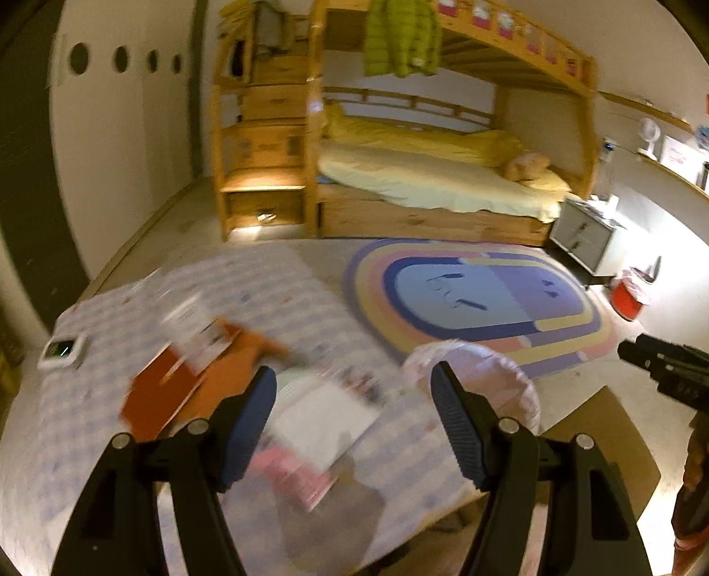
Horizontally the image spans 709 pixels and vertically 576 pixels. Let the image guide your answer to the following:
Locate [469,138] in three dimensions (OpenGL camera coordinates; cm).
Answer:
(108.2, 141.8, -226.9)

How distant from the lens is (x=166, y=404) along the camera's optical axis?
0.630 ft

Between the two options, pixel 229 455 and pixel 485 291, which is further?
pixel 485 291

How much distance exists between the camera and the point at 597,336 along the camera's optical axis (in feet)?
3.18

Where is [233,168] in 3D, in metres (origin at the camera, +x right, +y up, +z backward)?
(-0.693, 0.698, -1.432)

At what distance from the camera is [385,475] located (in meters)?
0.20

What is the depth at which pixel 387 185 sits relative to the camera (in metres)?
1.26

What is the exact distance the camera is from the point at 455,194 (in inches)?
52.36

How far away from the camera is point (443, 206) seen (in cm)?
135.9

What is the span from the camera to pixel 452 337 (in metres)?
0.92

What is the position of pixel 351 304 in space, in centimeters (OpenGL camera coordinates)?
(-1.0, -6.0, -101.7)

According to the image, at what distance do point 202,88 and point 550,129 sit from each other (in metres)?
3.03

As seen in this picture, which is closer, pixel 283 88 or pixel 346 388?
pixel 346 388

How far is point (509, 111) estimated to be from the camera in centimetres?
213.6

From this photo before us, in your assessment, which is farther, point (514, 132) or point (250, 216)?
point (514, 132)

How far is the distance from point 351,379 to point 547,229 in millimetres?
1870

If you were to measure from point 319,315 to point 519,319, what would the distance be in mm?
990

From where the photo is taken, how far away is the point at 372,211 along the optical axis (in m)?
1.35

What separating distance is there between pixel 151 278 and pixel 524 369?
105.3 cm

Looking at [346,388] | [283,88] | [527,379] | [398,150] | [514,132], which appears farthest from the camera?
[514,132]

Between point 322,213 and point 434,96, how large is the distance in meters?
1.95

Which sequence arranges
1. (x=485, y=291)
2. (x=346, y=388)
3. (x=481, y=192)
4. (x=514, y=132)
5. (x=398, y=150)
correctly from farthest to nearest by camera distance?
(x=514, y=132) → (x=398, y=150) → (x=481, y=192) → (x=485, y=291) → (x=346, y=388)

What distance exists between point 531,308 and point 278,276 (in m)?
1.13
